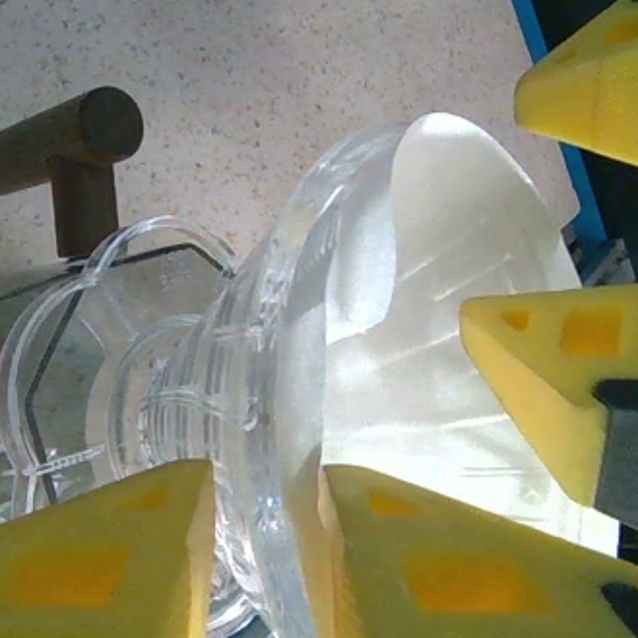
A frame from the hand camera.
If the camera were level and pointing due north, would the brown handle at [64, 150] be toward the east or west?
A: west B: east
A
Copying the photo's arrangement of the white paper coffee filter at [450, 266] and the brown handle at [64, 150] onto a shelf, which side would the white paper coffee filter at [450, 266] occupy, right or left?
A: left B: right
B
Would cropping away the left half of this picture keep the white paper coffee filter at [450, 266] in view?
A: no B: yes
B
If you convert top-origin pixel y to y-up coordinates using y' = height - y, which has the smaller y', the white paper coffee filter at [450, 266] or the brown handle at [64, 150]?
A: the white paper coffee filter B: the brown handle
A
